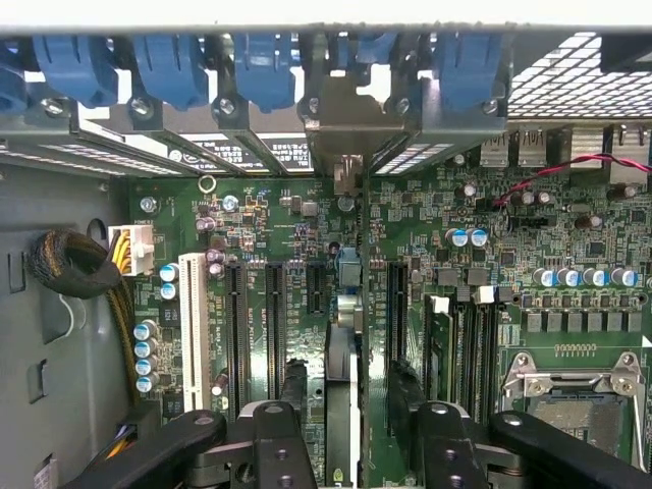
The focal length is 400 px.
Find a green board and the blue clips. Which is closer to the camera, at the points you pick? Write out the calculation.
Green board: at (508, 255), depth ≈ 20.5 cm
Blue clips: at (263, 67), depth ≈ 8.0 cm
Depths: 8.0 < 20.5
Answer: blue clips
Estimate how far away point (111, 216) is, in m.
0.198
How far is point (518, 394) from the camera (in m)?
0.210
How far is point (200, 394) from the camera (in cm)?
19.8
